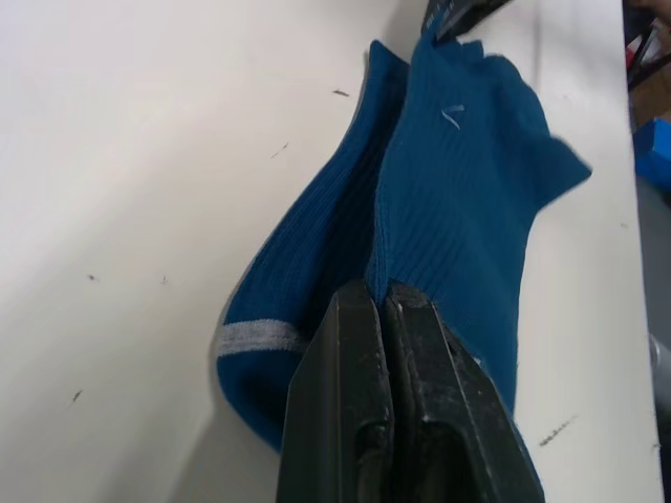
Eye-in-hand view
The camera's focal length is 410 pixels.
Going straight from the surface at (426, 350) to the ribbed fabric near (461, 189) covers 3.8 in.
The estimated distance from the surface at (435, 100) to the surface at (297, 405) is 5.6 in.
The distance between the lens and the ribbed fabric near (461, 189) is 5.8 in.
The depth at the surface at (297, 405) is 2.5 in.
The z-distance from the camera to the surface at (426, 350) is 2.6 in.
Judging by eye, the surface at (524, 26) is 11.9 in from the camera.
The picture puts the surface at (615, 52) at a depth of 13.6 in.
The surface at (435, 100) lies at roughly 6.6 in from the camera.
